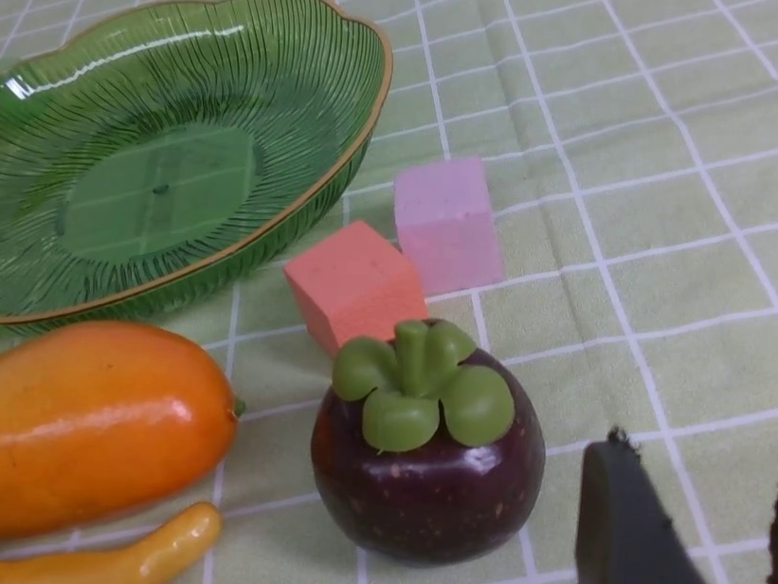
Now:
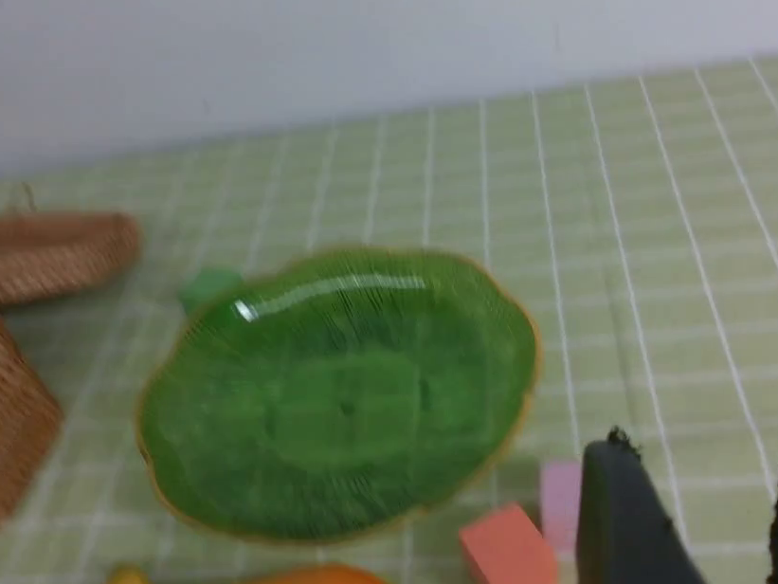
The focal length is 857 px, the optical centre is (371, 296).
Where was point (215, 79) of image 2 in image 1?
out of view
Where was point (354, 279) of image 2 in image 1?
[164, 41]
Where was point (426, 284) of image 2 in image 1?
[256, 33]
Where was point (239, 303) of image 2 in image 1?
[12, 82]
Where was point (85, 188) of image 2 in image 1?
out of view
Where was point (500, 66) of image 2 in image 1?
out of view
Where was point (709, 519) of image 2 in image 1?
[622, 222]
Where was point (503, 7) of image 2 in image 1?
out of view
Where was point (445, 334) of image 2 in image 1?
[284, 90]
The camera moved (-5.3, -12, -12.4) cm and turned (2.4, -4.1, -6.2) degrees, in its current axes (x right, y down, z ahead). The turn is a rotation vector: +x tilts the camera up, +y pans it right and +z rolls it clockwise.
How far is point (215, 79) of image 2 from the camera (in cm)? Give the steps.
Match in image 1: out of view, so can't triangulate
Estimated depth ≈ 86.7 cm
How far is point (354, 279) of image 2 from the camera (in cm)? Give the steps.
Match in image 1: (164, 41)
Lens distortion: small
Corrected for the turn = (164, 41) rotated by (-2.4, 4.1, 6.2) degrees = (256, 66)
Parallax in y = 66 - 279 = -213 px
Pixels from centre = 66 - 296 = -230 px
Depth = (focal length * move down - pixels from centre * move ahead) / parallax = (857 * (-12) - (-230) * (-12.4)) / (-213) = (-10284 - 2852) / (-213) = -13136 / (-213) = 61.7 cm
